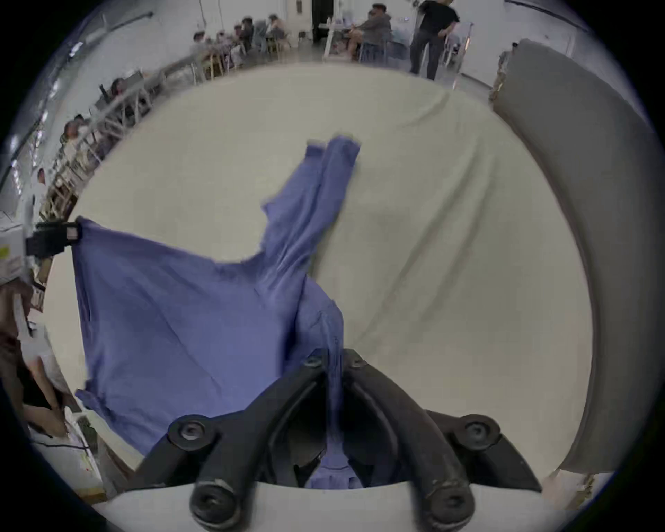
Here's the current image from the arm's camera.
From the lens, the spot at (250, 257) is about 23.1 cm away.
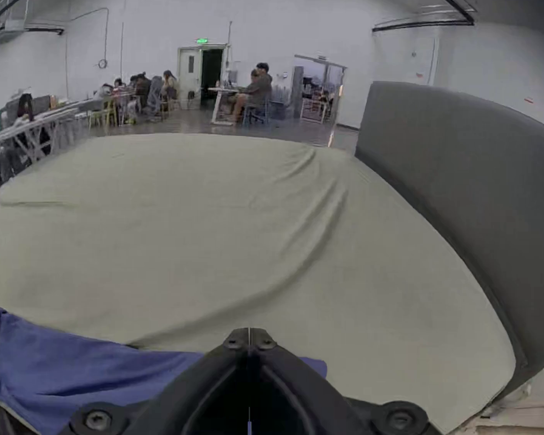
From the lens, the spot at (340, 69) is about 586.1 cm away.
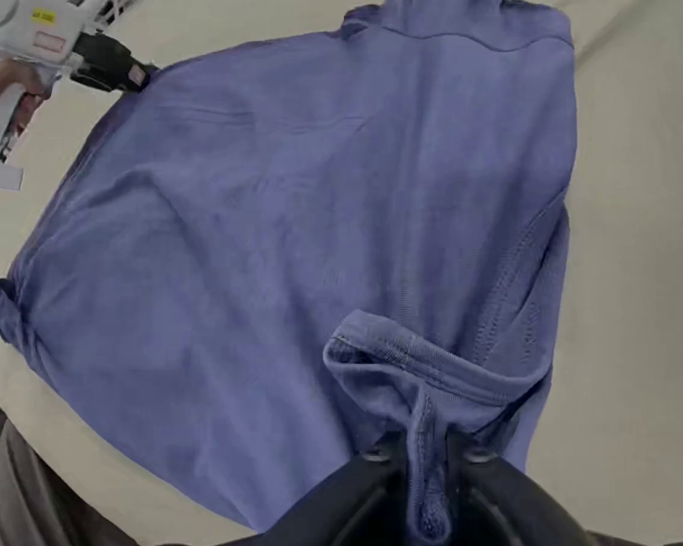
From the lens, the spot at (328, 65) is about 24.1 cm away.
